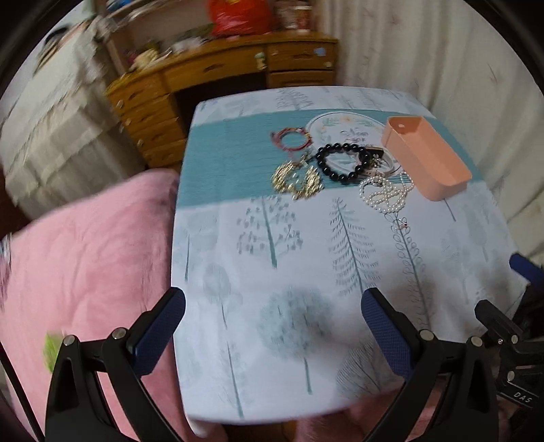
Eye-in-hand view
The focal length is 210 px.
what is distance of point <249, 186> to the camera Approximately 31.2 cm
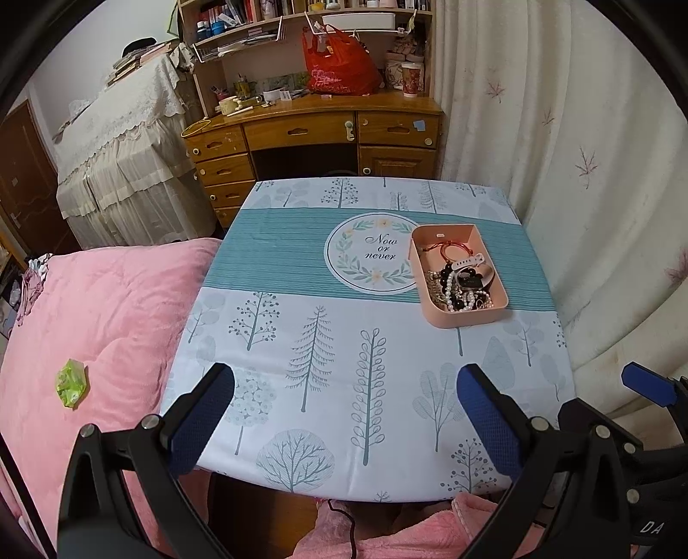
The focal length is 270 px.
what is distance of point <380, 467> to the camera Approximately 27.0 cm
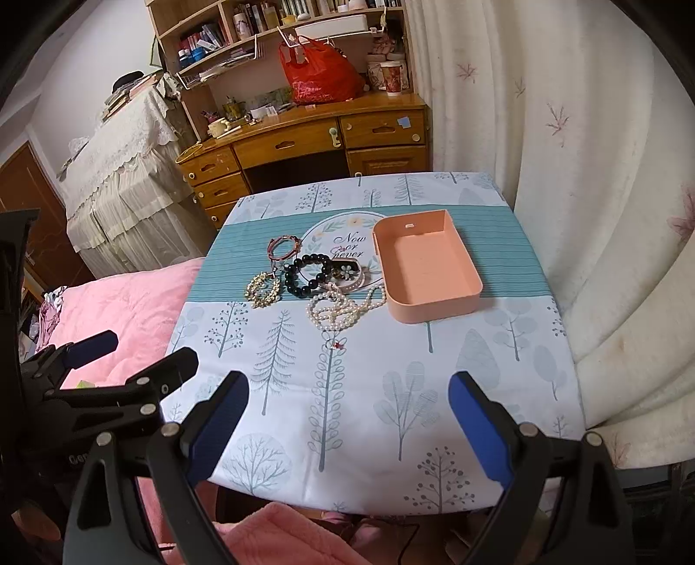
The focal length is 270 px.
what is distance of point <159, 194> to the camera Approximately 104.5 cm
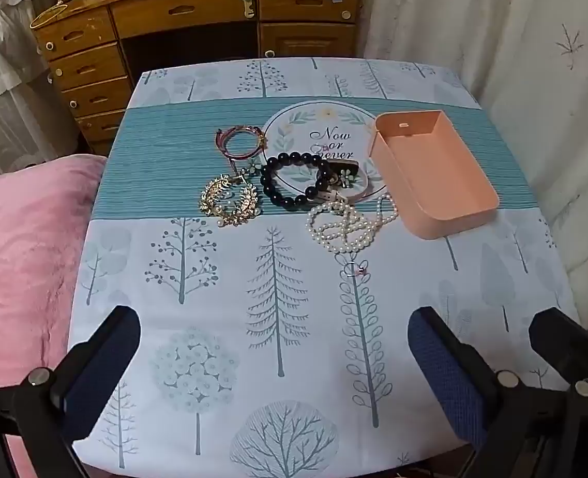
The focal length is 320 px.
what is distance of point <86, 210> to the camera Approximately 55.8 cm
